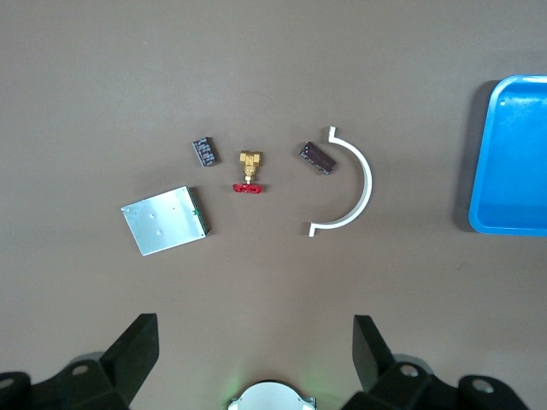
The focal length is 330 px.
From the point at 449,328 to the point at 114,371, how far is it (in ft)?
2.326

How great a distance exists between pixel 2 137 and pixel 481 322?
0.989 m

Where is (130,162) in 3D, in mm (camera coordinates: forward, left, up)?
(611, 270, 85)

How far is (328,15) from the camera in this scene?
53.6 centimetres

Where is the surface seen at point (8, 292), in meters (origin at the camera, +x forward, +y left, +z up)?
(0.690, 0.563, -0.176)

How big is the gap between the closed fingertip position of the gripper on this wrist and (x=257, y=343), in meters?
0.575

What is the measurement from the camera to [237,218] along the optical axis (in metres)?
0.628

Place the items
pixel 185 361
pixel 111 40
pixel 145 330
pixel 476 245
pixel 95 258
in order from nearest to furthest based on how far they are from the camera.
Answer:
pixel 145 330, pixel 111 40, pixel 476 245, pixel 95 258, pixel 185 361

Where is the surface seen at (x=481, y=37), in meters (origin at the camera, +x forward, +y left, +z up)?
(0.533, -0.333, 0.279)

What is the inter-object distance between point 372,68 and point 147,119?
1.313ft

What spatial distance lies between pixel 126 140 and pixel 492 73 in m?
0.644

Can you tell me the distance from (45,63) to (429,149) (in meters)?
0.690

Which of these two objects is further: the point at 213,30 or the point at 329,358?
the point at 329,358

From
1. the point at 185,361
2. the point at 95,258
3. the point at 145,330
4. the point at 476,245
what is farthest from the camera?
the point at 185,361

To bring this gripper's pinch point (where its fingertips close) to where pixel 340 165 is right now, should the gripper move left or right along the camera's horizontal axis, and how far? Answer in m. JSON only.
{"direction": "right", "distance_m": 0.126}

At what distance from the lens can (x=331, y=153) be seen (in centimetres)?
59.0

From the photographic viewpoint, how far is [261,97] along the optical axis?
572 mm

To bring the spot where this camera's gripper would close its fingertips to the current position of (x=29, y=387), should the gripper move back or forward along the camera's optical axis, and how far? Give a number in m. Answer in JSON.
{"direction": "back", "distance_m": 0.059}

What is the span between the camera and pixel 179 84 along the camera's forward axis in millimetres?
573

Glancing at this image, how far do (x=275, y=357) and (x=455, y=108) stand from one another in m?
0.593

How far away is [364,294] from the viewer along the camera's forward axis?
2.148 ft

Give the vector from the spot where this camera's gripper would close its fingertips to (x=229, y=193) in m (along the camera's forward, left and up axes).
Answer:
(0.453, 0.076, 0.090)

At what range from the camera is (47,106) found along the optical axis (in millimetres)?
592

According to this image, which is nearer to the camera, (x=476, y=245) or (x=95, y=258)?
(x=476, y=245)

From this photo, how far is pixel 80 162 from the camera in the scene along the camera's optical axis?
0.615m

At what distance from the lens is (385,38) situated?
21.26 inches

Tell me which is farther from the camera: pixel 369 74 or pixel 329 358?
pixel 329 358
